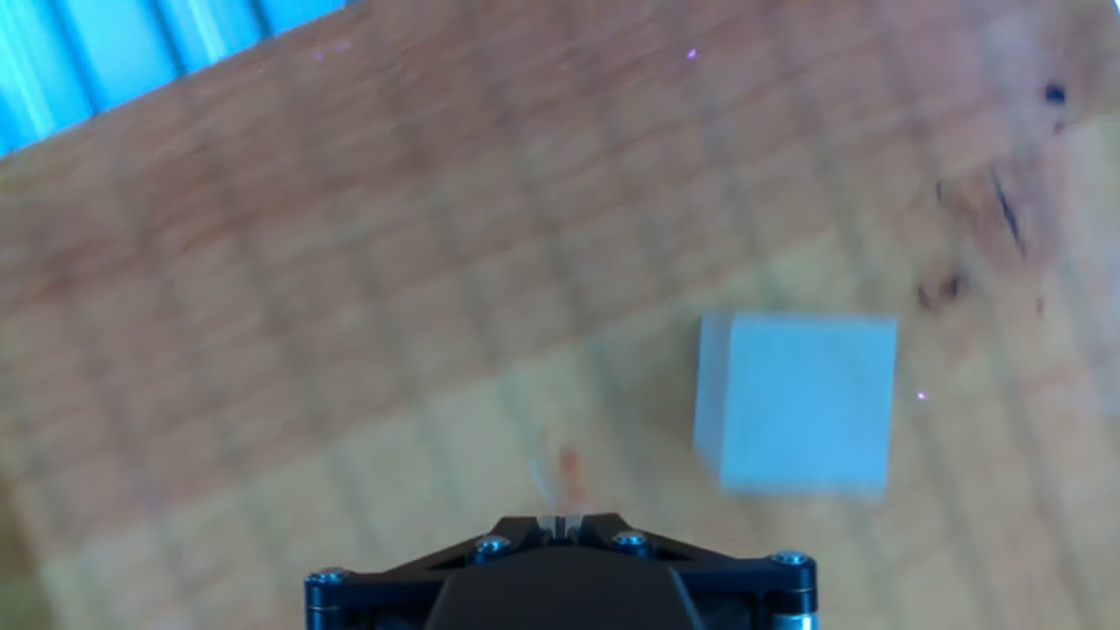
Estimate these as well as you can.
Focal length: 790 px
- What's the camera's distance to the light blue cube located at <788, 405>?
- 27.8 centimetres
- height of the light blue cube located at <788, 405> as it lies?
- 6.0 centimetres
